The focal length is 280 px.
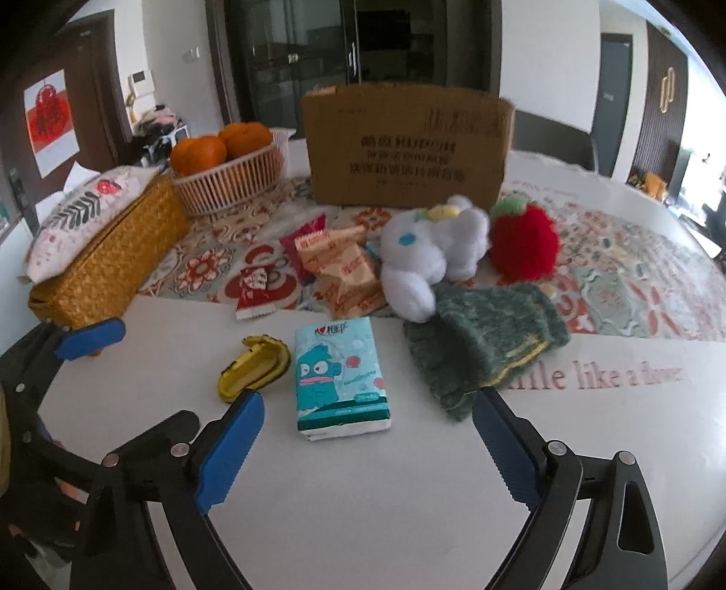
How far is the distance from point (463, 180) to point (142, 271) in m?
0.41

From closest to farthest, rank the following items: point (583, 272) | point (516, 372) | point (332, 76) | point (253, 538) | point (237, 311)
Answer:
1. point (253, 538)
2. point (516, 372)
3. point (237, 311)
4. point (583, 272)
5. point (332, 76)

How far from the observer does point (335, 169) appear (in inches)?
11.83

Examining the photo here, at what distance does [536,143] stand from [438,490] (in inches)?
33.49

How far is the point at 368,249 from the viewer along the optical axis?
0.23 meters

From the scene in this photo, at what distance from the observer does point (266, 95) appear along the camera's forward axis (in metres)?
1.22

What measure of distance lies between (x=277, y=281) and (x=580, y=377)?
0.917 ft

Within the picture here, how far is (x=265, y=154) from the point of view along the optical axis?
35.1cm

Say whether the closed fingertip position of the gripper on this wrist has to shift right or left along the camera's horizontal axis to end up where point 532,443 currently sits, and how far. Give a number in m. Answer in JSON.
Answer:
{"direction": "right", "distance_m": 0.050}

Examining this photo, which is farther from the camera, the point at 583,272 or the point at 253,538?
the point at 583,272

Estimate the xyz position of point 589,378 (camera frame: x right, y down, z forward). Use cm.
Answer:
(17.8, 5.3, 16.7)

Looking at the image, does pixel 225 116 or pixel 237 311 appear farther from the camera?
pixel 225 116

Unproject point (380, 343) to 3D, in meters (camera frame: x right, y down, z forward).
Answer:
(0.010, 0.023, 0.205)

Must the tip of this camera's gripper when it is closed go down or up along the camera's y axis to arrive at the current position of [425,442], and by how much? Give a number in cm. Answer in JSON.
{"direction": "down", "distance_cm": 4.3}

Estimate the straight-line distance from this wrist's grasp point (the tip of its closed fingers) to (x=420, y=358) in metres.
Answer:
0.06

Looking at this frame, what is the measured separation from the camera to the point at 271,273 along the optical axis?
0.866ft

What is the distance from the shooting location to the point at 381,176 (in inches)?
11.73

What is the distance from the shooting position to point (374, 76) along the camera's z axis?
2.30m

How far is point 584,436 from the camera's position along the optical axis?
5.47 inches

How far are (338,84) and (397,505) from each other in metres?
1.72

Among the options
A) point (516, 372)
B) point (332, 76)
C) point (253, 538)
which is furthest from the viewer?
point (332, 76)

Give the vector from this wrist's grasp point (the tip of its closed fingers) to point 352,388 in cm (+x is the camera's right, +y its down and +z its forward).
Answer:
(-0.9, 0.6, 2.2)

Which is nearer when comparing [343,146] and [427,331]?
[427,331]

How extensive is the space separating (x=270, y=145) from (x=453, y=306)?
0.36 m

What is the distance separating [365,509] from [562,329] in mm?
184

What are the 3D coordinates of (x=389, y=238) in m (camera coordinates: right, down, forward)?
(0.017, -0.059, 0.217)

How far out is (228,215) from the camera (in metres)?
0.36
